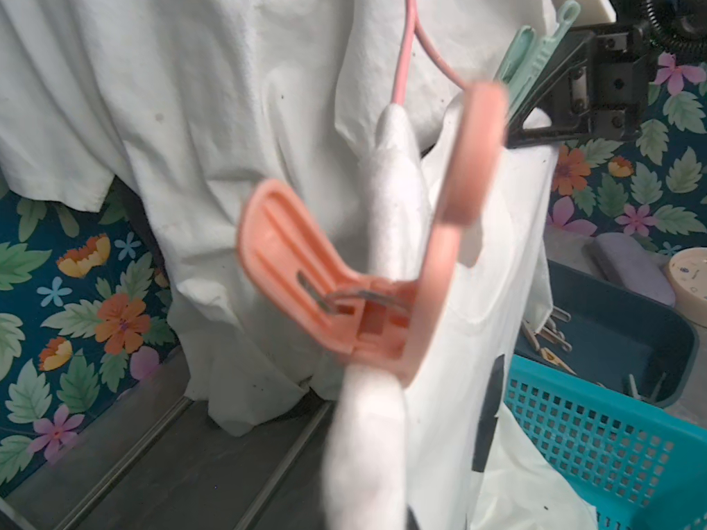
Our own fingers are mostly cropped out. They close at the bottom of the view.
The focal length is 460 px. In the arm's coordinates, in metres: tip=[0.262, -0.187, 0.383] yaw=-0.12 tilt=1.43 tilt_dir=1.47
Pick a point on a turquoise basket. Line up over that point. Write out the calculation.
Turquoise basket: pixel (664, 480)
Going straight down, the gripper lands at: (376, 527)
Error right in the picture ≈ 0.230 m
Error up in the picture ≈ 0.191 m
Picture right, in the arm's axes = (cos(yaw), sin(yaw)) = (cos(-0.12), sin(-0.12)) = (0.993, -0.120)
Picture up, in the arm's axes = (-sin(yaw), cos(yaw)) = (0.120, 0.993)
Move = error right × picture right + error up × picture up = 0.230 × (0.993, -0.120) + 0.191 × (0.120, 0.993) = (0.251, 0.162) m
New position = tip + move = (0.262, -0.187) + (0.251, 0.162) = (0.513, -0.025) m
Length of the move = √(0.251² + 0.162²) = 0.299 m
Lined up before moving (within 0.02 m)? 0.299 ≥ 0.02, so no
